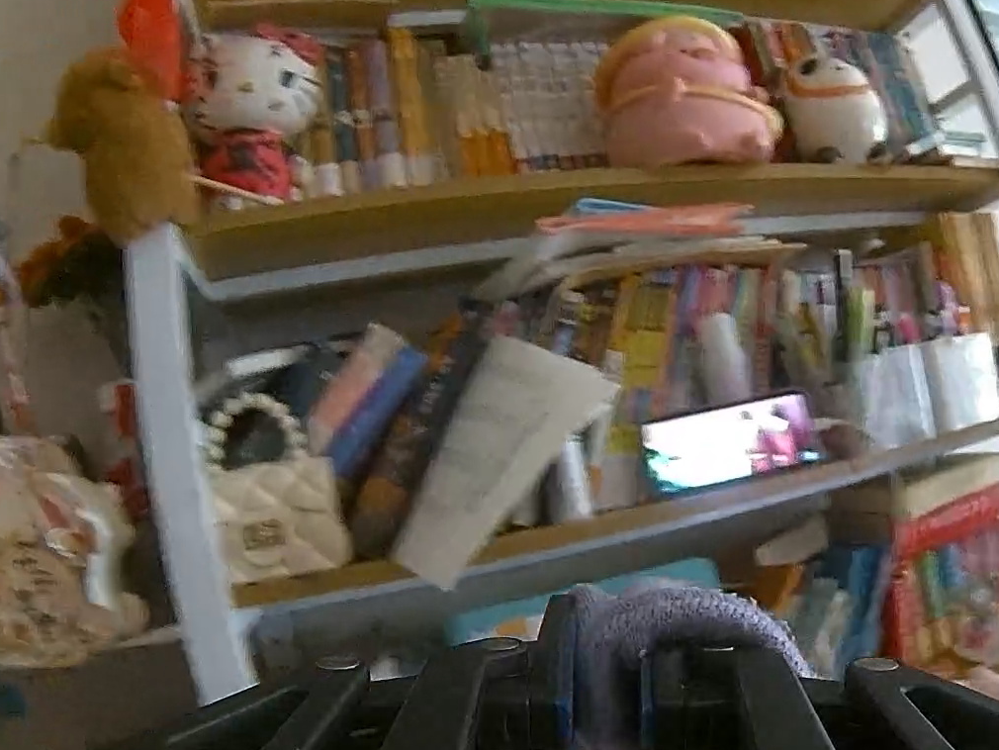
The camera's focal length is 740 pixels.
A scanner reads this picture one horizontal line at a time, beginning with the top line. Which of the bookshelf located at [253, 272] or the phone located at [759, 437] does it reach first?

the bookshelf

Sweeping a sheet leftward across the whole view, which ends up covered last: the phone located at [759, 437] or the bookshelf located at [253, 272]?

the bookshelf

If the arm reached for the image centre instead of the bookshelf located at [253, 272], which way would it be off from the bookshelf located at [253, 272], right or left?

right

